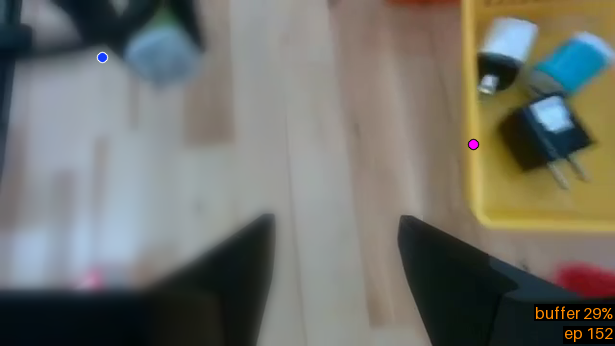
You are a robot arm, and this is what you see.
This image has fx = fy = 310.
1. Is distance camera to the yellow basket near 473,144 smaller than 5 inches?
no
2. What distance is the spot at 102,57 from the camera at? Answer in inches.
Relative to the camera, the spot at 102,57 sits at a depth of 11.7 inches.
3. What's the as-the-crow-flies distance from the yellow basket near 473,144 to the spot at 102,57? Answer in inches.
The 3D distance between the yellow basket near 473,144 and the spot at 102,57 comes to 12.9 inches.
